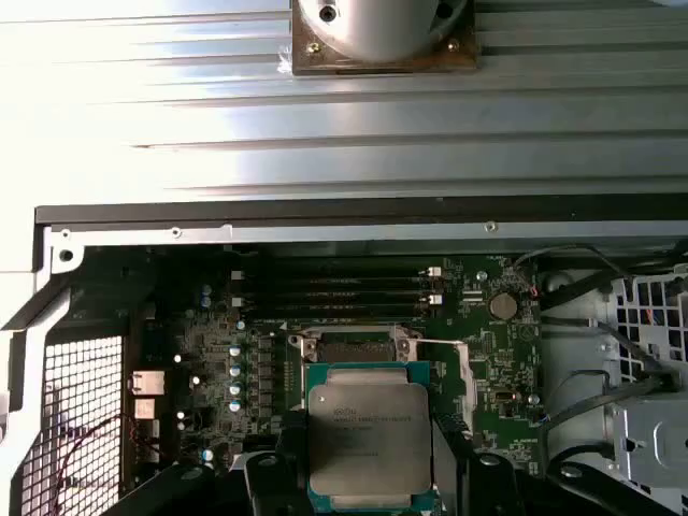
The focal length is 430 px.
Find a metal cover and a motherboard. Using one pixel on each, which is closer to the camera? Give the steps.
Metal cover: at (369, 430), depth ≈ 14.4 cm
Motherboard: at (234, 333), depth ≈ 33.1 cm
Compare the depths: 14.4 < 33.1
Answer: metal cover
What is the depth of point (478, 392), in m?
0.324
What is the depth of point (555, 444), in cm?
32.7
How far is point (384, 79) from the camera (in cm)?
35.0
